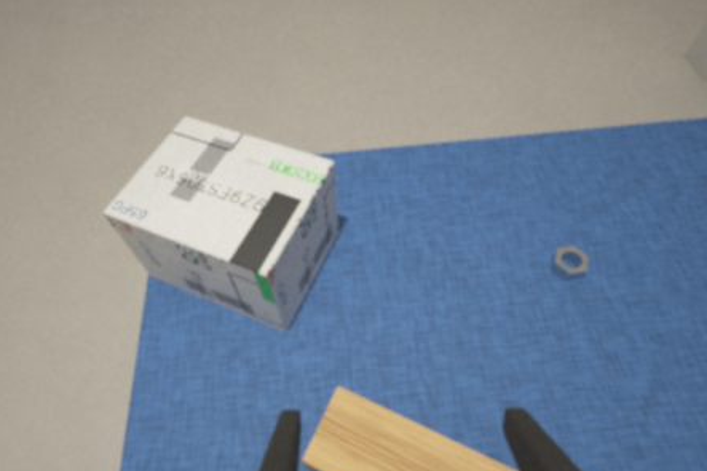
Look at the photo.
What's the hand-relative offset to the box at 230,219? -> Left: 7.7 cm, up: 3.1 cm, forward: 12.2 cm
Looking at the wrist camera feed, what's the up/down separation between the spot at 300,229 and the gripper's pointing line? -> Up: 2.5 cm
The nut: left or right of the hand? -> Right
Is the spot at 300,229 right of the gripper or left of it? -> Left
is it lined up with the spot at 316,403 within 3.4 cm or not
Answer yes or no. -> No
